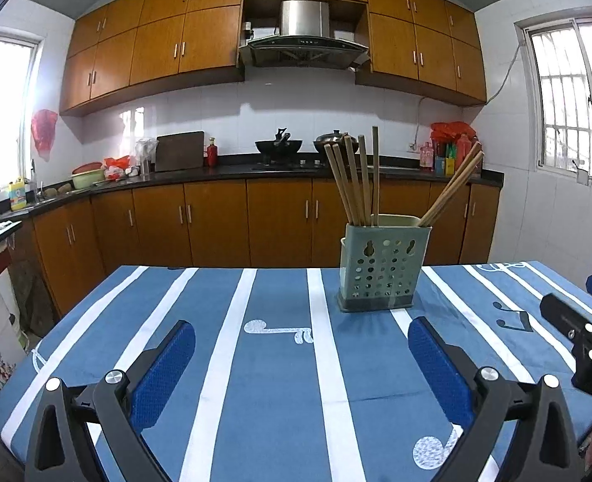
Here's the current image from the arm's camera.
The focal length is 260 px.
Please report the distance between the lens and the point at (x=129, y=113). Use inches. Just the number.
66.3
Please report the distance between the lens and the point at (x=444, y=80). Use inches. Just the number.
57.2
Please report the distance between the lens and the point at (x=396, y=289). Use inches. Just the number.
15.1
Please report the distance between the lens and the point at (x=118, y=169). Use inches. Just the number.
66.3
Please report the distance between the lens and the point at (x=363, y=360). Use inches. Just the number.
11.4
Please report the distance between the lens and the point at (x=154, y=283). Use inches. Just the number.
18.2
